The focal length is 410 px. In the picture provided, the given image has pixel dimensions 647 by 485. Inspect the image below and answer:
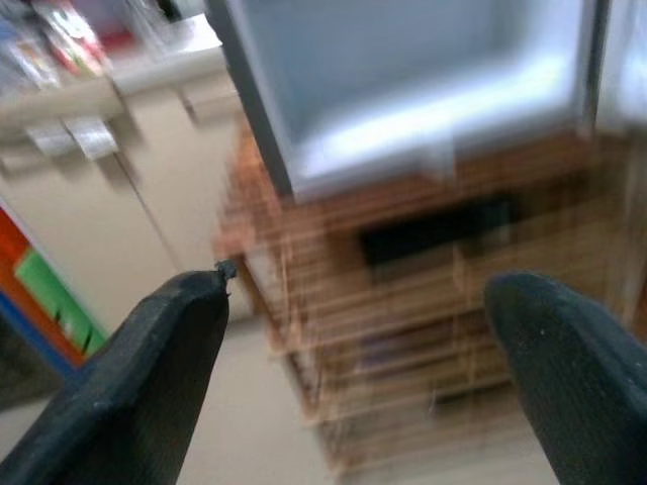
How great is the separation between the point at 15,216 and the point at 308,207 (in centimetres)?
80.6

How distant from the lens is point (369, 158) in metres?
0.50

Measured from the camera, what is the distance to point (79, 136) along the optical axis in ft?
2.70

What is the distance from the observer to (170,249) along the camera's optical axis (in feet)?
3.30

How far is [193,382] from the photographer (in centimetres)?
7.9

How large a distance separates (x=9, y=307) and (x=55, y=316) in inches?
3.74

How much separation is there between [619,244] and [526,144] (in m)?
0.23

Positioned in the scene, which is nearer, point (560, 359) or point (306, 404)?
point (560, 359)

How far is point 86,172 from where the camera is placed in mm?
886

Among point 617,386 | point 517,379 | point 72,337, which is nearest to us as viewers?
point 617,386

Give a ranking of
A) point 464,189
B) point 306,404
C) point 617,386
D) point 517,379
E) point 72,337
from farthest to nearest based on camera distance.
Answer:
point 72,337 → point 306,404 → point 464,189 → point 517,379 → point 617,386

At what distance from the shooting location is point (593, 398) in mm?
65

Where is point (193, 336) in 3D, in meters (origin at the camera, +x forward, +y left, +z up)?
(0.078, 0.025, -0.018)

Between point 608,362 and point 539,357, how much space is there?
0.058 ft

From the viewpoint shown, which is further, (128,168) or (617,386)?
(128,168)

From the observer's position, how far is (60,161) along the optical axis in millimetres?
869

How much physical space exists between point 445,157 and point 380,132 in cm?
9.9

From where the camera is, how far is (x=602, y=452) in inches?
2.50

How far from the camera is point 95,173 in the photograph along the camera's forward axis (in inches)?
34.98

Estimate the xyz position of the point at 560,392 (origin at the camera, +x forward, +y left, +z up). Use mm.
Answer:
(73, -42, -27)

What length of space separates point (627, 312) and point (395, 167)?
0.47 meters

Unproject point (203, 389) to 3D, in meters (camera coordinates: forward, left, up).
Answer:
(0.085, 0.026, -0.031)

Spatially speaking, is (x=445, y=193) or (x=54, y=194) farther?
(x=54, y=194)
